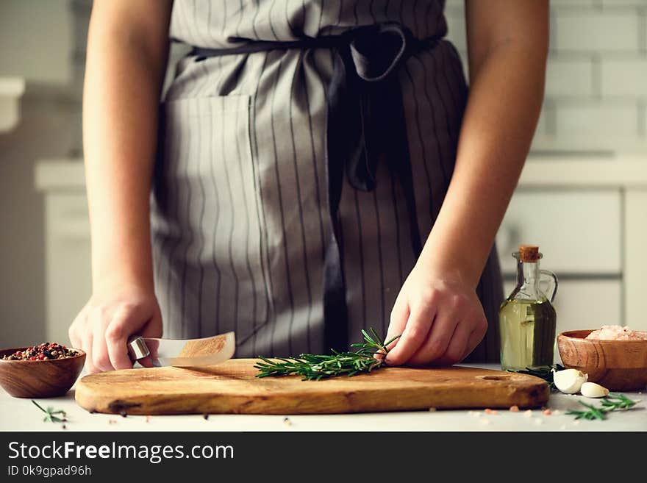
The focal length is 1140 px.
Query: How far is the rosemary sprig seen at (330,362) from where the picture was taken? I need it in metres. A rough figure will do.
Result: Maybe 1.07 metres.
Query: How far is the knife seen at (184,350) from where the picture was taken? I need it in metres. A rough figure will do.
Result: Maybe 1.10 metres.
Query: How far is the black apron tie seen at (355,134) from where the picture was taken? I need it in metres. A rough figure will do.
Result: Maybe 1.30 metres.
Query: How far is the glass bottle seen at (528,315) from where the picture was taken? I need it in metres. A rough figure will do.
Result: Maybe 1.12 metres.
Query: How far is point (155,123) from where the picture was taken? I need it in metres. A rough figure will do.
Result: Maybe 1.36 metres.
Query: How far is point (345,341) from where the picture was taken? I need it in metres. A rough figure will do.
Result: Maybe 1.32 metres.
